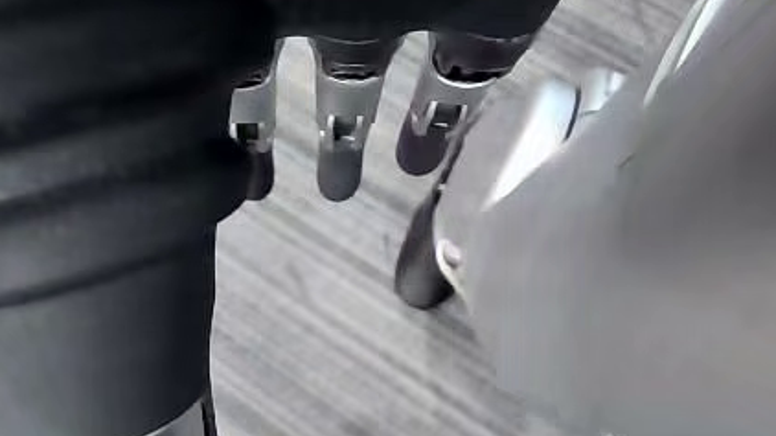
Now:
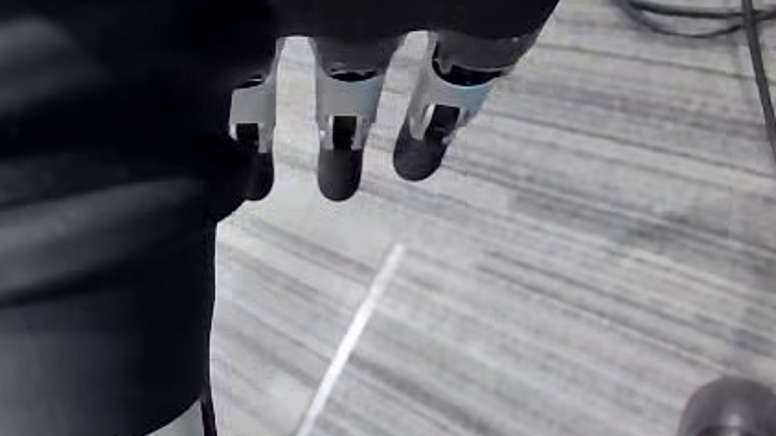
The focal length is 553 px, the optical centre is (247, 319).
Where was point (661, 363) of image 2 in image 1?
hidden
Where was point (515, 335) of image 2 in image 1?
hidden
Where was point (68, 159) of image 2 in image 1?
on the gripper
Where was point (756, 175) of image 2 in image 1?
out of view
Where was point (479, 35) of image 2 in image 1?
on the gripper
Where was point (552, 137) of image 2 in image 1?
out of view
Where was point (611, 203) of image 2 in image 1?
out of view
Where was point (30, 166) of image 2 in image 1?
on the gripper
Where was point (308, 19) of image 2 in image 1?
on the gripper
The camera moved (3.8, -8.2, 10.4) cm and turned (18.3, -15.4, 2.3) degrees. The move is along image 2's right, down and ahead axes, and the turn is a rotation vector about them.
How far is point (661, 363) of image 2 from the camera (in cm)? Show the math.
Match in image 1: hidden, so can't triangulate
Depth by eye: about 40.6 cm
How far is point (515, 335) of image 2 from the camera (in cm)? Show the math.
Match in image 1: hidden, so can't triangulate
Depth by eye: about 46.2 cm
